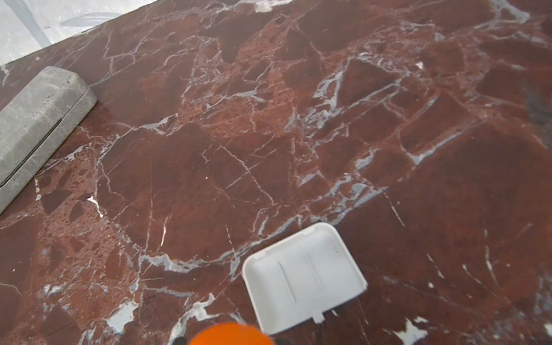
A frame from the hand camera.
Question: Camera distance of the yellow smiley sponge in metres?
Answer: can't see any yellow smiley sponge

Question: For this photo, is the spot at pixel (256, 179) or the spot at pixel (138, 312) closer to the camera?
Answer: spot at pixel (138, 312)

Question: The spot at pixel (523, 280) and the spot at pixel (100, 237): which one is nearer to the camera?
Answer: spot at pixel (523, 280)

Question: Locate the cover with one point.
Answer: (304, 278)

